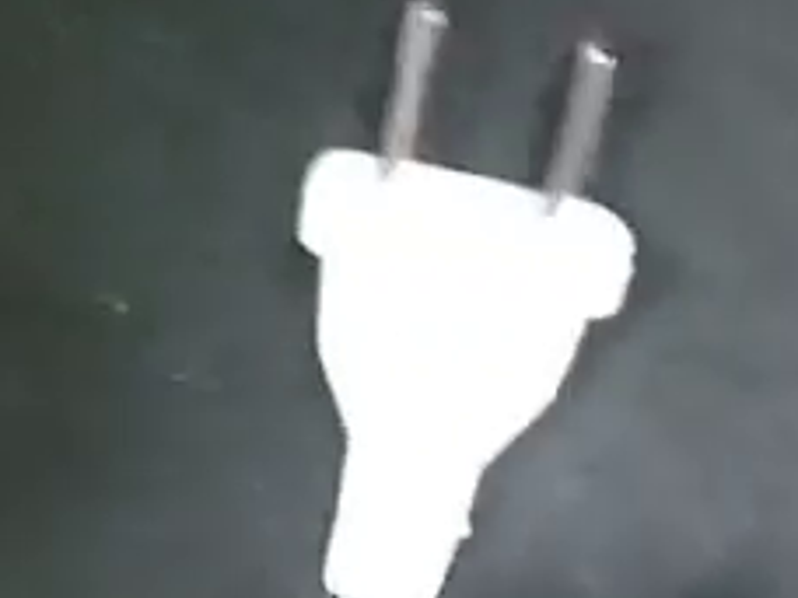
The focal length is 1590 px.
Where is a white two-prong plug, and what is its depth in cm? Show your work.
Pixel: (467, 281)
Opposite edges: (319, 317), (623, 293)
Size in the image = √((623 − 319)² + (317 − 293)²) = 305 px
Real size ≈ 2.6 cm
Depth = focal length × real size / size in the image = 1590 × 2.6 / 305 = 13.6 cm
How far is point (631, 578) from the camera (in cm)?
14.8
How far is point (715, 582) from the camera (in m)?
0.148
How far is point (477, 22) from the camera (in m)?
0.124
